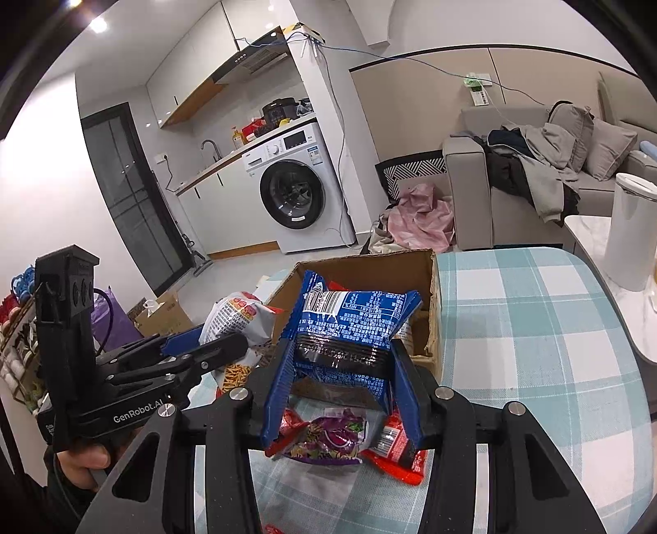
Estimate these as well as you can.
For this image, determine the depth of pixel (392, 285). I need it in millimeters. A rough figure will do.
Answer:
343 millimeters
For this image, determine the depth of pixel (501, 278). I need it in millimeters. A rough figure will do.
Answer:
363 millimeters
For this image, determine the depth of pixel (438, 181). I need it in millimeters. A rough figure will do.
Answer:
1754 millimeters
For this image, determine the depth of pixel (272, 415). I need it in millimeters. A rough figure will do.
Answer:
74 millimeters
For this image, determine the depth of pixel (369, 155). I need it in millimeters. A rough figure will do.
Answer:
1844 millimeters
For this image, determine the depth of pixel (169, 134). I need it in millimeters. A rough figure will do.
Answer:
2063 millimeters
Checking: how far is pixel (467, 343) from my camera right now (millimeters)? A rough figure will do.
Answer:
294 millimeters
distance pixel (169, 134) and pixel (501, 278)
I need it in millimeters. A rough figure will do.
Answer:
3346 millimeters
